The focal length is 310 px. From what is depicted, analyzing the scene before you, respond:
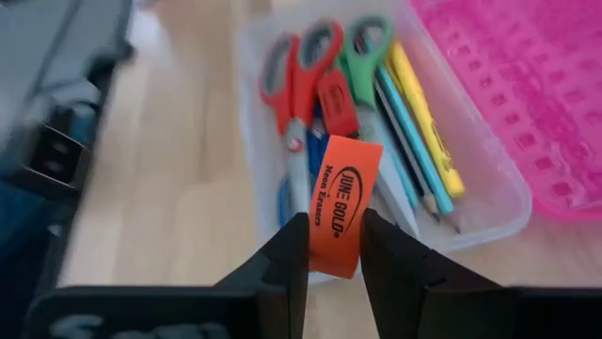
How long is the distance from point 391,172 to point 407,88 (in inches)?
2.75

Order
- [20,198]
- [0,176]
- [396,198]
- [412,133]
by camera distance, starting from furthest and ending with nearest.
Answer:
1. [20,198]
2. [0,176]
3. [412,133]
4. [396,198]

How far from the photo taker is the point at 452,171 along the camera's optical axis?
0.17 meters

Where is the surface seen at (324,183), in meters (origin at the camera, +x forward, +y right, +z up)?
(0.101, 0.008, -0.004)

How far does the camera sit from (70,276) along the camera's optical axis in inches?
8.67

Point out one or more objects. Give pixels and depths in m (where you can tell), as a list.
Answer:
- orange eraser (343, 203): 0.099 m
- clear box (281, 188)

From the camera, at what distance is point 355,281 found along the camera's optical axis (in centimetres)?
17.0

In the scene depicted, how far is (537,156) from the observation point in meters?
0.17

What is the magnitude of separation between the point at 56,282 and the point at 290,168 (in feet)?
0.63

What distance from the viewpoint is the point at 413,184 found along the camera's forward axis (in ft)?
0.59

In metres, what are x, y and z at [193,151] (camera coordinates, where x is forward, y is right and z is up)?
(0.248, -0.088, 0.017)

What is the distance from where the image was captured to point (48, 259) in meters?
0.23

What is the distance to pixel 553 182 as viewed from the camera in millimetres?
165

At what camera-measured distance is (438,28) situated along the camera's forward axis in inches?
9.46

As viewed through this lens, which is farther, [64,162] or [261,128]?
[64,162]

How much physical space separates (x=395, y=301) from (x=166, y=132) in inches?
9.80

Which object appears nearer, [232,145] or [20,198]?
[232,145]

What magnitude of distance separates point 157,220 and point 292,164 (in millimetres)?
111
